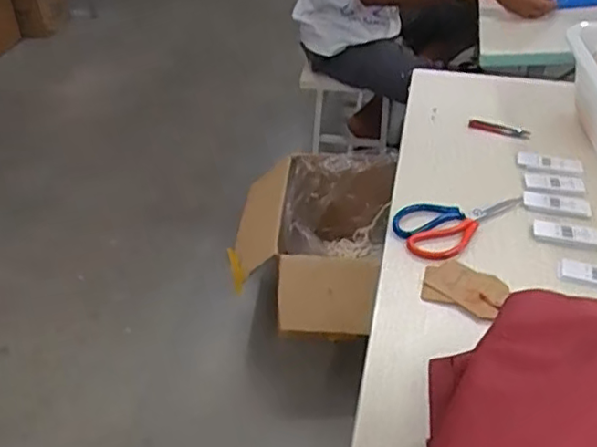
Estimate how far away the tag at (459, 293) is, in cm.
74.2
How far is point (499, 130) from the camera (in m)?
0.987
